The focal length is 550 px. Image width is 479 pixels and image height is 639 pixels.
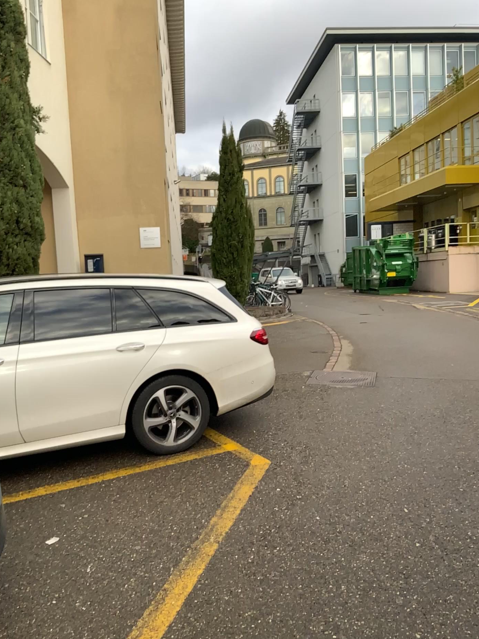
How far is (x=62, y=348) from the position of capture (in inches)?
162

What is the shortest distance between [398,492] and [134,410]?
2.08 meters

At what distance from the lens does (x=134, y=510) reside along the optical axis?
349cm

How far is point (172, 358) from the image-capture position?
174 inches

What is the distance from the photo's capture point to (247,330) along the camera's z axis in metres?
4.93

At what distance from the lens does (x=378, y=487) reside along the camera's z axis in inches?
147

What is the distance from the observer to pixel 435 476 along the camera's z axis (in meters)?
3.88

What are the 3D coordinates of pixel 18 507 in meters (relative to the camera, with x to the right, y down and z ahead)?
(-1.44, 1.22, 3.58)

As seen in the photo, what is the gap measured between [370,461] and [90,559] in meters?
2.18

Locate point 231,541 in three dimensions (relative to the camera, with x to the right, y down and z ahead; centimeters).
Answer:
(-4, 124, 307)

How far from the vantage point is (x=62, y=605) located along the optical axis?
8.33 feet

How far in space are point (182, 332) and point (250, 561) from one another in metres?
2.23

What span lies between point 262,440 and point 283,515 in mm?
1311

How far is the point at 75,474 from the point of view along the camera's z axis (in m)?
4.09

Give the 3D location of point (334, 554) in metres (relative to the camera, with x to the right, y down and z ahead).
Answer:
(0.50, 1.24, 2.91)

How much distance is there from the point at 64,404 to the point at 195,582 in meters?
1.87

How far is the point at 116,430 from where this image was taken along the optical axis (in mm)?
4262

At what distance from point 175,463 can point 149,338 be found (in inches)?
40.6
